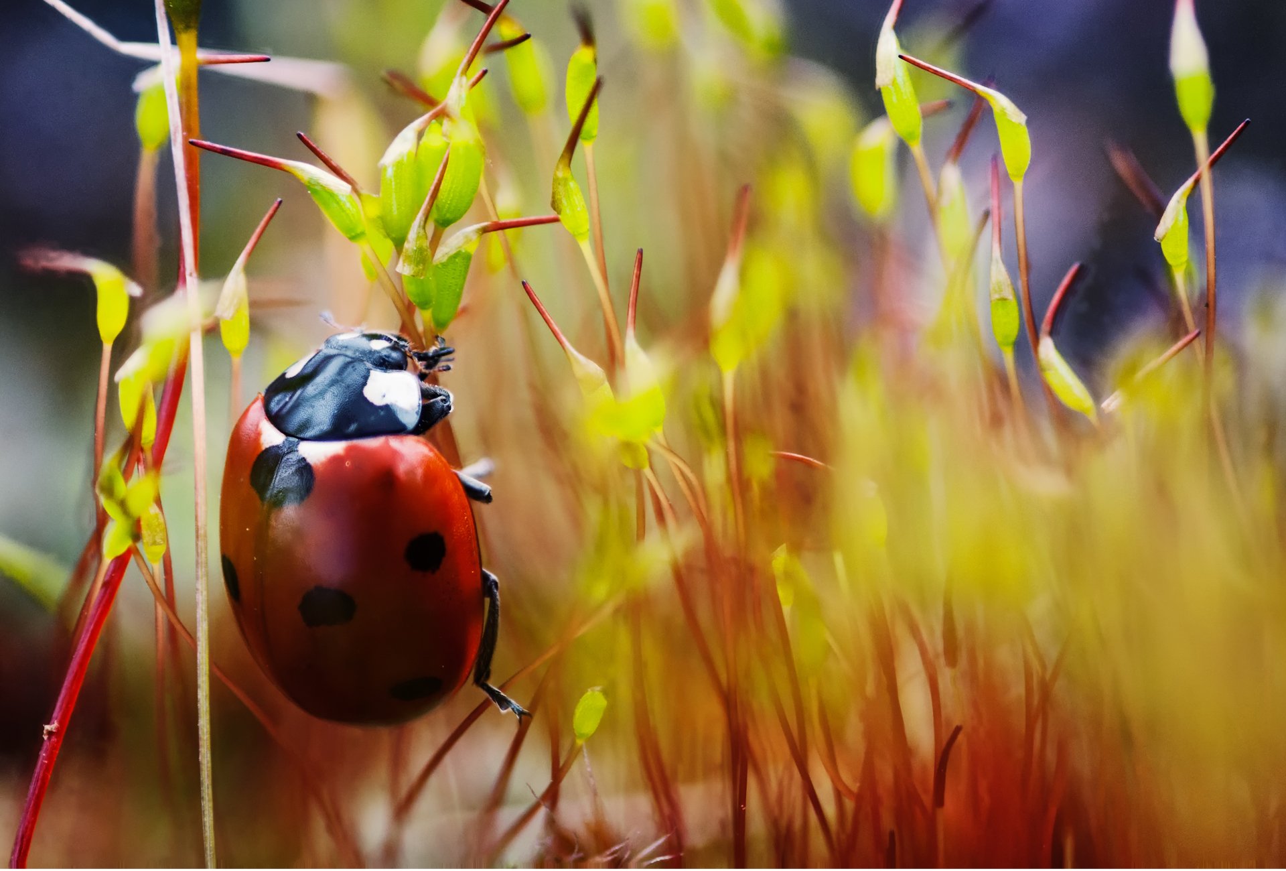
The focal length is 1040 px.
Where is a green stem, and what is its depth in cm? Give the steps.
Position in the image: (194, 360)
Edge pixels: (162, 0), (213, 862)
Size in the image = sqrt((213 - 162)^2 + (862 - 0)^2) = 864 px
Physical size: about 1.7 cm
Depth = focal length * physical size / size in the image = 1040 * 1.7 / 864 = 2.0 cm
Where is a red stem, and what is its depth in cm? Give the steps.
Position in the image: (86, 648)
Edge pixels: (13, 865), (183, 352)
Size in the image = sqrt((183 - 13)^2 + (865 - 352)^2) = 540 px
Physical size: about 1.1 cm
Depth = focal length * physical size / size in the image = 1040 * 1.1 / 540 = 2.1 cm
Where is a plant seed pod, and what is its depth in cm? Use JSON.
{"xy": [583, 80], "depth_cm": 2.1}
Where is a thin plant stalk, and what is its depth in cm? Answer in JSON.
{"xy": [257, 713], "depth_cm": 2.1}
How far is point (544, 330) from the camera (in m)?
0.021
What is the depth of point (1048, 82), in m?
0.021
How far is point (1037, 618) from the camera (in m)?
0.021
